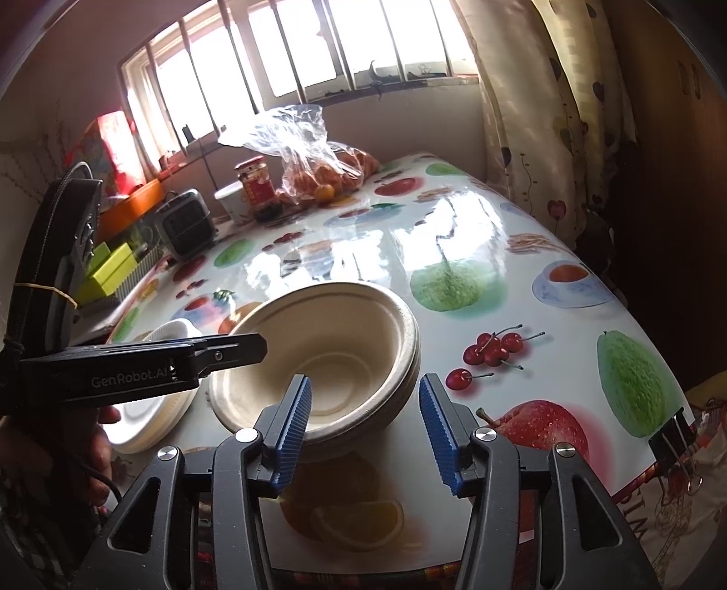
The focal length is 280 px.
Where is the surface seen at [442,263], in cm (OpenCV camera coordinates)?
(8.4, -4.7, 28.4)

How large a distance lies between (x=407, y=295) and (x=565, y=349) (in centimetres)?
15.1

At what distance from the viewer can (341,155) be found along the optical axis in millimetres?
526

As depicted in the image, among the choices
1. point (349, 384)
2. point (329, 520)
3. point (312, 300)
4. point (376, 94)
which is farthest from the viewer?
point (376, 94)

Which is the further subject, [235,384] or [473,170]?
[473,170]

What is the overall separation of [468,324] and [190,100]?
961mm

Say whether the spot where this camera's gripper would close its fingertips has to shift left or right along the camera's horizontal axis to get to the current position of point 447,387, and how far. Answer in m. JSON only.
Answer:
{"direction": "right", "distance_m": 0.057}

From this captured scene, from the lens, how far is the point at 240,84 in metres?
0.55

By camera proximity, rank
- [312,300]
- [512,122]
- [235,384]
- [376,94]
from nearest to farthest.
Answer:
[235,384], [312,300], [512,122], [376,94]

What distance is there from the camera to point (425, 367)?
0.20 metres

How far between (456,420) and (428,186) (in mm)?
451

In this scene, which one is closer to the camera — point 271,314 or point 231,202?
point 271,314

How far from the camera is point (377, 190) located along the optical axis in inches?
19.99

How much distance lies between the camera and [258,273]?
372mm

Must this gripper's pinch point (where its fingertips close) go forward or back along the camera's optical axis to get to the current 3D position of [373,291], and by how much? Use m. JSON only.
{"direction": "forward", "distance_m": 0.053}

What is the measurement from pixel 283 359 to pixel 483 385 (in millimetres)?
144

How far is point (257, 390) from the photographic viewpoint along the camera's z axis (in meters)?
0.17

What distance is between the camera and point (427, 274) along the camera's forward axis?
0.28 meters

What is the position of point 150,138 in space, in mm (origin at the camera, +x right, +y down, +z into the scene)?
(-751, -605, 633)

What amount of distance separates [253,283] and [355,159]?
14.14 inches

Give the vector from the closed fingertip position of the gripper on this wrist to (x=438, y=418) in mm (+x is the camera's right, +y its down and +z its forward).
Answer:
(25, 1, -40)

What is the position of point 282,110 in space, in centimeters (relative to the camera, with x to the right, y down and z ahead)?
(-17.6, -43.9, 48.5)

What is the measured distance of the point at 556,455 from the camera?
0.06 meters

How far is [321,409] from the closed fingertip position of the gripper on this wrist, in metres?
0.06

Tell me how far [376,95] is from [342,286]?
67.3cm

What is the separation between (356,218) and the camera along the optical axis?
1.408 ft

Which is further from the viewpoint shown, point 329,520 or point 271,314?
point 271,314
